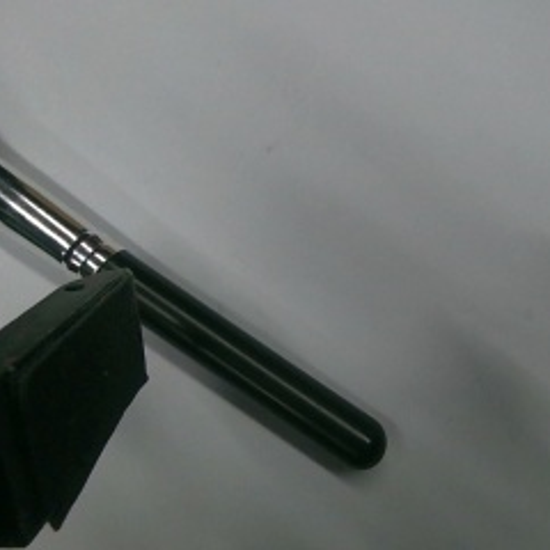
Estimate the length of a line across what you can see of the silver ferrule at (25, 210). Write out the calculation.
Real span ≈ 1.0 cm
Edges: (11, 231), (38, 193)
Apparent span = sqrt((38 - 11)^2 + (231 - 193)^2) = 47 px
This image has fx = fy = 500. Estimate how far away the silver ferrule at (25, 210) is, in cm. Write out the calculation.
Depth = focal length * real span / apparent span = 500 * 1.0 / 47 = 10.6 cm
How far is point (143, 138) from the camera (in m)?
0.132
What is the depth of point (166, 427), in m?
0.116
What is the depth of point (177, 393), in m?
0.118
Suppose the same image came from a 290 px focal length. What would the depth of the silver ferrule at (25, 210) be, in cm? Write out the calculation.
Depth = focal length * real span / apparent span = 290 * 1.0 / 47 = 6.2 cm
